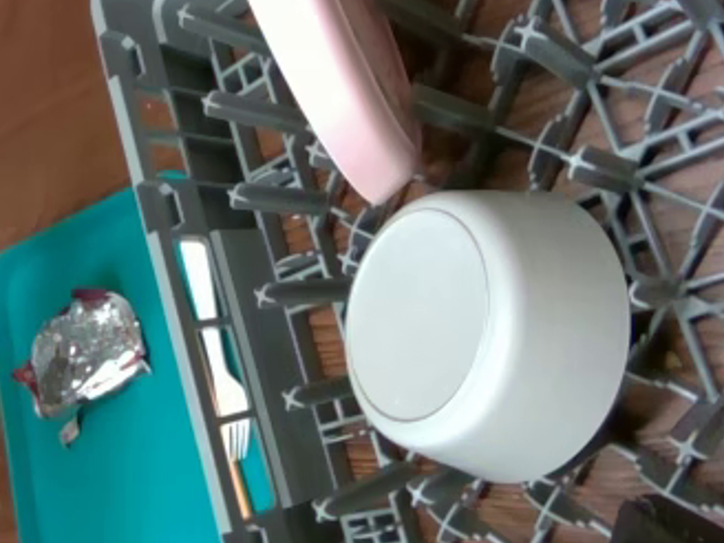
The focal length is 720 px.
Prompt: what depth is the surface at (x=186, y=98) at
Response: ~44.6 cm.

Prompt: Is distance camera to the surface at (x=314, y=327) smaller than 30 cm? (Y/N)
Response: N.

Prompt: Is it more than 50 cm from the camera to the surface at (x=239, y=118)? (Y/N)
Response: N.

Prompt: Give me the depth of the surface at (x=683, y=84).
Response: ~33.6 cm.

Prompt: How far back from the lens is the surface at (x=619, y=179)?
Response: ~32.0 cm.

